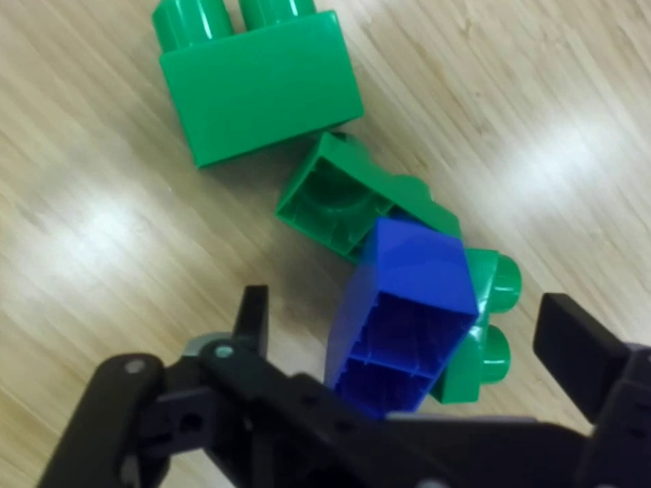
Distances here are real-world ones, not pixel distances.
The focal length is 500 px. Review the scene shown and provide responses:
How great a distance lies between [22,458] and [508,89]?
0.26 m

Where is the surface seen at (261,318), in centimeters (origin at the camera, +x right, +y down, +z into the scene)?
(-1.7, 2.0, 13.3)

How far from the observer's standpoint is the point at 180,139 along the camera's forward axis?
193 mm

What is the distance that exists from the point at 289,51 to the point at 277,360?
0.12 metres

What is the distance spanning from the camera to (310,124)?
17.6cm

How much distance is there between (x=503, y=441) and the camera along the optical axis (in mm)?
91

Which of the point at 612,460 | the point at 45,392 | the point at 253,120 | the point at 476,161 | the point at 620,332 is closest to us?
the point at 612,460

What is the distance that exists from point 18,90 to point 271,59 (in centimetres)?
9.2

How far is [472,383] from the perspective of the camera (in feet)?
0.65

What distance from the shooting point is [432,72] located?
0.21 metres

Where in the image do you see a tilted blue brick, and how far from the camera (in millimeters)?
[422, 268], 154 millimeters

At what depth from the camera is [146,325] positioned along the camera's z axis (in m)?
0.20

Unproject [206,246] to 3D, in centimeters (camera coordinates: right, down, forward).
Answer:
(-4.8, 0.1, 20.0)

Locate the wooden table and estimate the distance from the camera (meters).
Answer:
(52, 305), 0.189 meters

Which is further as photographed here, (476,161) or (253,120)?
(476,161)

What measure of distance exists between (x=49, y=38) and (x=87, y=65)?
0.01m

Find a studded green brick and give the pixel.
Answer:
(470, 339)

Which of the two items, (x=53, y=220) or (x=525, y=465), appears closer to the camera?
(x=525, y=465)

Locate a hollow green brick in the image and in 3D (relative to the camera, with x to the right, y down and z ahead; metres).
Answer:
(327, 196), at (0.001, -0.018, 0.191)

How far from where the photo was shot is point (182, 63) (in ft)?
0.53

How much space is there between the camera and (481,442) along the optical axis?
0.09 m
